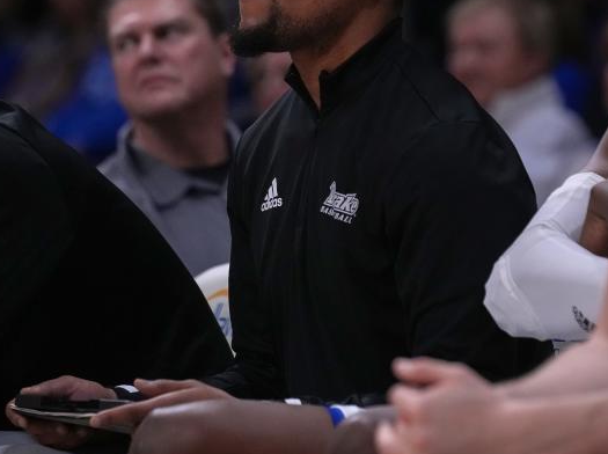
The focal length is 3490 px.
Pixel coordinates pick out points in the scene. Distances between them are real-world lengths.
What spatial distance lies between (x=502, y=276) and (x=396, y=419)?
1159mm

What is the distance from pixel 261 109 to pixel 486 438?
6974 mm

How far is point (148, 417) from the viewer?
202 inches

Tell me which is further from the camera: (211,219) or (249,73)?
(249,73)

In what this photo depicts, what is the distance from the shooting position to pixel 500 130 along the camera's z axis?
6.25 meters

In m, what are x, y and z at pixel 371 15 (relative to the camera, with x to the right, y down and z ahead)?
(0.13, -0.40, 6.63)

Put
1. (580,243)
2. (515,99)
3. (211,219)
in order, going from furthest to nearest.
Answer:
(515,99), (211,219), (580,243)

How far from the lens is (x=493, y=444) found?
395 cm

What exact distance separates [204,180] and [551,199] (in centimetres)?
353

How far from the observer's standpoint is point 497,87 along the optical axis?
36.8ft

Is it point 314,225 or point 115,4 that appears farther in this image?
point 115,4

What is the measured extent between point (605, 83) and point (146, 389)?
5534mm

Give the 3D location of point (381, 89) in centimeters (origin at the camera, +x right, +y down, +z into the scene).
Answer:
(14, -25, 636)

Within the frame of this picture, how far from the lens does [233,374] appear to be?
21.6ft

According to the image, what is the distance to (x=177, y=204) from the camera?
9195 mm

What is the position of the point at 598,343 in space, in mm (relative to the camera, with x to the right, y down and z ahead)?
(371, 147, 4406)

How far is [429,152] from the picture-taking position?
236 inches

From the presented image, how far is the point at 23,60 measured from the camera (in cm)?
1457

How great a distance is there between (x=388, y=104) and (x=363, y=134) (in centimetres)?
9

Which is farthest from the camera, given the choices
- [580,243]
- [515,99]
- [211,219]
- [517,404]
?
[515,99]

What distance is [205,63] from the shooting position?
9.56 m

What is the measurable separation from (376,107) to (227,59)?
3475 mm

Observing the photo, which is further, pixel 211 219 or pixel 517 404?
pixel 211 219
